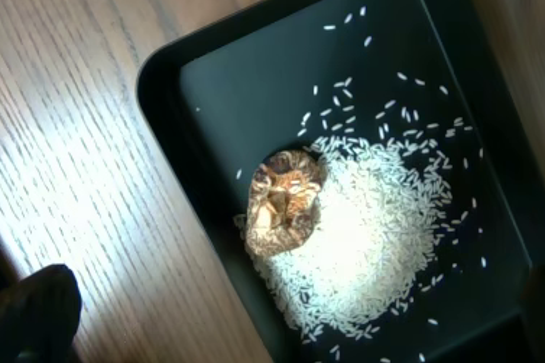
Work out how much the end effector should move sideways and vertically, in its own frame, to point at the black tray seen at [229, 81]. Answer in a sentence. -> Go 4.3 centimetres to the left and 3.2 centimetres down.
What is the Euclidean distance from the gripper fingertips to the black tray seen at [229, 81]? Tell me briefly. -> Around 20.2 centimetres, I'd say.
